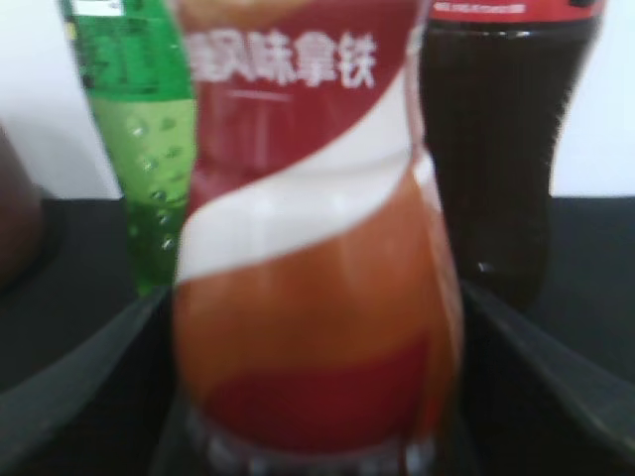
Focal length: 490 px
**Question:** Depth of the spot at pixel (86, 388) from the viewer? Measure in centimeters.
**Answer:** Depth: 7.4 cm.

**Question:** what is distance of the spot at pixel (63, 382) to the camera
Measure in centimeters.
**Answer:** Roughly 7.4 cm from the viewpoint.

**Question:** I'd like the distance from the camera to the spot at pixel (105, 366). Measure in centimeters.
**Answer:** Roughly 7.9 cm from the viewpoint.

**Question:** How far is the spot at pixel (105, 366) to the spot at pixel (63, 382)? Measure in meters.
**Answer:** Estimated: 0.007 m.

